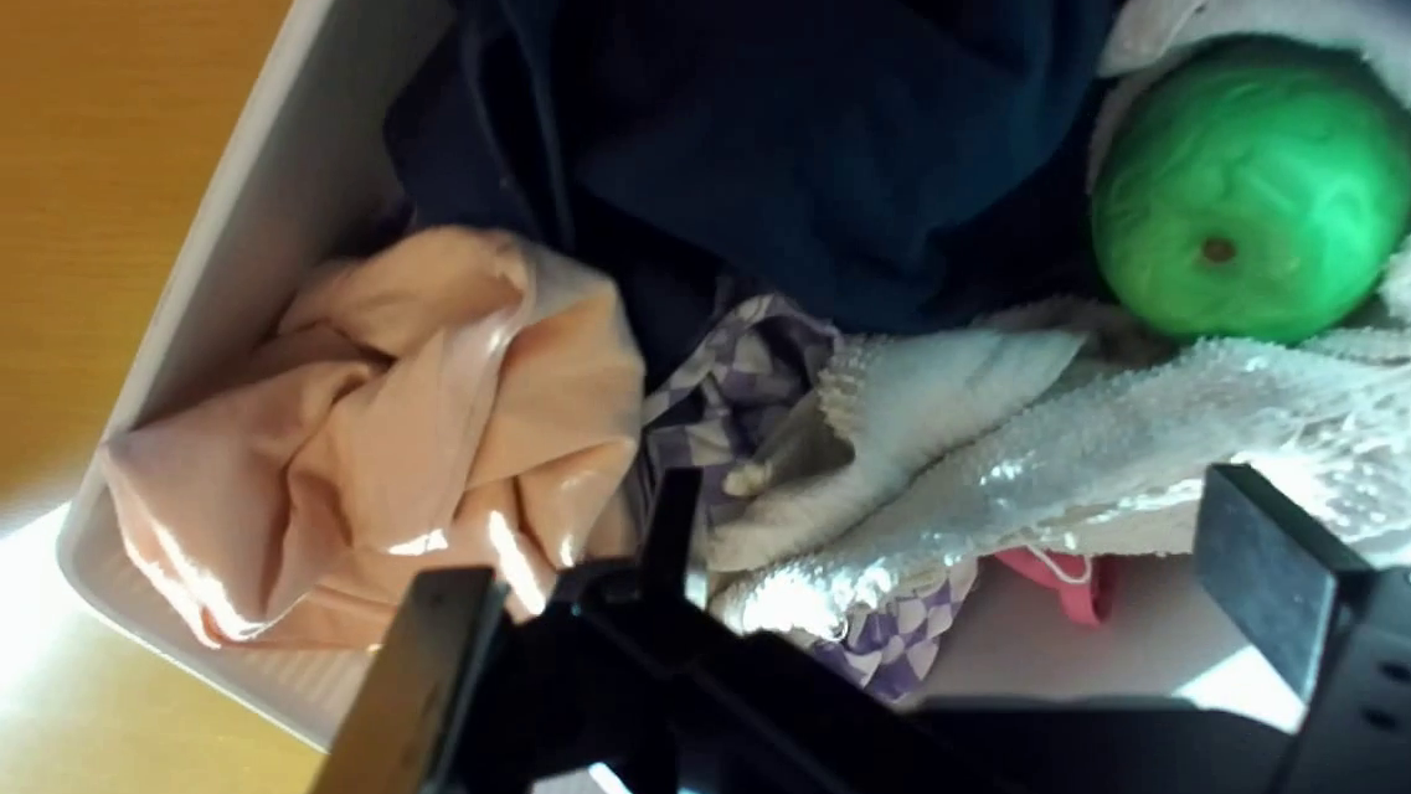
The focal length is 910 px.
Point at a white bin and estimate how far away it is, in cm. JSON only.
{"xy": [305, 184], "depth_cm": 23.1}
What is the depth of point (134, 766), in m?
0.721
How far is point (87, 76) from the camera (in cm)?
38.4
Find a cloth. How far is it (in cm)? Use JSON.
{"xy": [411, 444], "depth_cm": 24.8}
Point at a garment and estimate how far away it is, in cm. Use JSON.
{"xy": [786, 122], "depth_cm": 19.5}
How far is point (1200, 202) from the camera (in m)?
0.200
